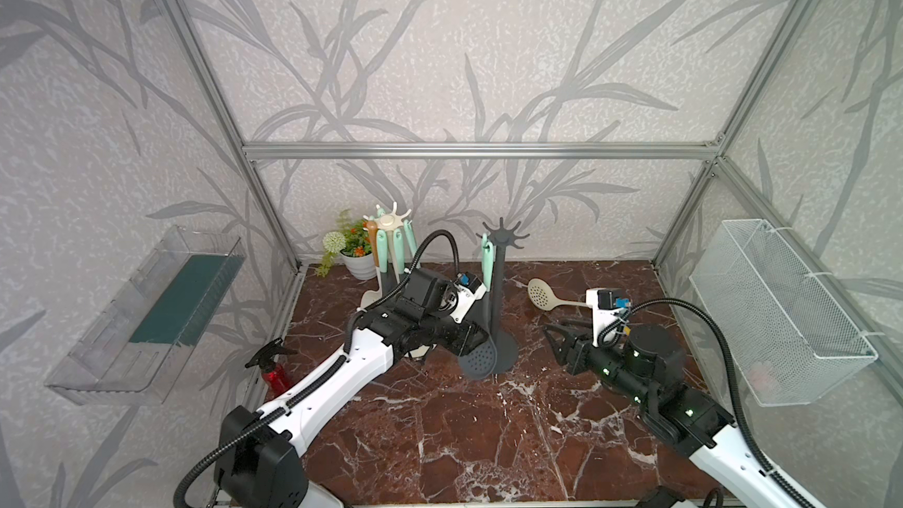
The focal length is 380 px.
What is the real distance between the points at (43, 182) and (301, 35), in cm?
52.1
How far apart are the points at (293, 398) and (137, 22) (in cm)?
74.2
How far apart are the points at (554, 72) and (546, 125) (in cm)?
11.7
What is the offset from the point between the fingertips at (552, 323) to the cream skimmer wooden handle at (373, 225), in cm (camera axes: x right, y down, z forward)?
-33.6, -18.4, 2.4
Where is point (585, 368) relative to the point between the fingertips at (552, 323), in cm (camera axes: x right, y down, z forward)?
3.8, 7.0, -6.6
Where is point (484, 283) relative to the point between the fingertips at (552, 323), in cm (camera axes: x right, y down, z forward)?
-12.4, -7.5, 3.1
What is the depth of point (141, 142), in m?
0.686
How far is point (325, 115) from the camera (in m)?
0.913
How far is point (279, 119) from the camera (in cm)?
91.5
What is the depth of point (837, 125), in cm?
68.9
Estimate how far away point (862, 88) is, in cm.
64.7
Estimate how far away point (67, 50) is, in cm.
55.3
